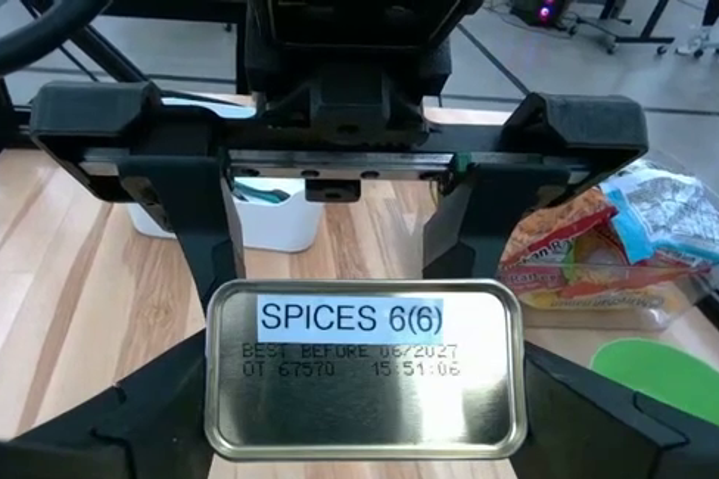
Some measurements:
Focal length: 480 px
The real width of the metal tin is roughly 3 cm.
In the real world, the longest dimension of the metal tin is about 6 cm.
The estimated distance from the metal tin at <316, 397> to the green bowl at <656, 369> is 39 cm.
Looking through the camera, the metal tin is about 9 cm away.
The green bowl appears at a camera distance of 36 cm.
